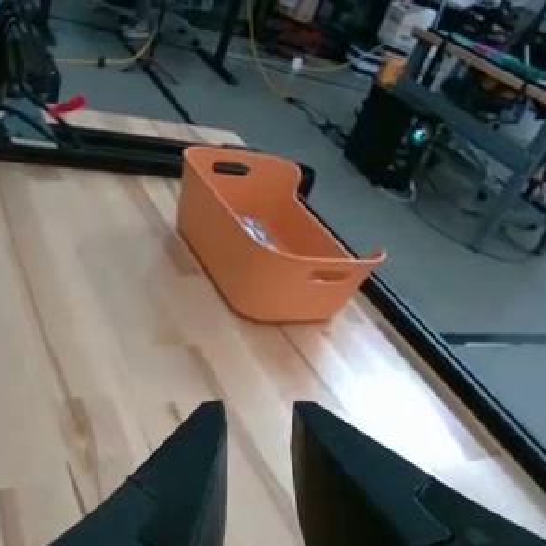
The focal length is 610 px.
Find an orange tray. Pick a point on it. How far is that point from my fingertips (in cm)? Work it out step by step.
Where the fingertips would meet: pixel (271, 431), depth ~ 10.9 cm
Orange tray: pixel (285, 275), depth ~ 49.9 cm
Forward = object depth - fingertip depth = 49.9 - 10.9 = 39.0 cm
Right of the fingertips ~ 4.9 cm
Down from the fingertips ~ -6.2 cm
Distance = sqrt(forward**2 + right**2 + down**2) = sqrt(39.0**2 + 4.9**2 + (-6.2)**2) = 39.8 cm
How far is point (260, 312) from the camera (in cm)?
53.0
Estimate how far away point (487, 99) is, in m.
3.510
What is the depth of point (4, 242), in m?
0.519
